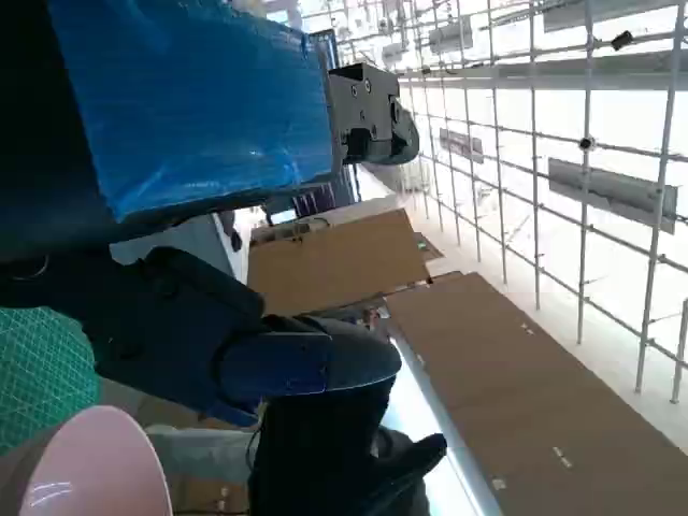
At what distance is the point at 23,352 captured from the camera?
0.377 metres

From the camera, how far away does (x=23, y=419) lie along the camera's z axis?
35.7cm

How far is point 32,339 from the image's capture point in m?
0.395

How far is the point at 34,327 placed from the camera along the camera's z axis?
40.3 cm

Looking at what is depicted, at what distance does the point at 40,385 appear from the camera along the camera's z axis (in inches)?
15.32

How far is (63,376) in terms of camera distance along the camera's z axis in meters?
0.427
